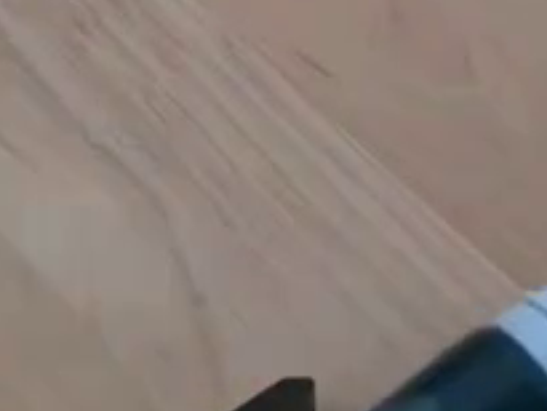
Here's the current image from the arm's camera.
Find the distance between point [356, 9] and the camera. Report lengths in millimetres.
Roughly 134mm

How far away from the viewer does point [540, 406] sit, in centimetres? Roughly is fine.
Roughly 9cm

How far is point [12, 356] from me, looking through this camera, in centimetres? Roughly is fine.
Roughly 13cm

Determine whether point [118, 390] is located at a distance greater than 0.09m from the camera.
Yes

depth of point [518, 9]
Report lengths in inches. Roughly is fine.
Roughly 5in

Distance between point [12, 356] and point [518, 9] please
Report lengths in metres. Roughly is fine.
Roughly 0.09m

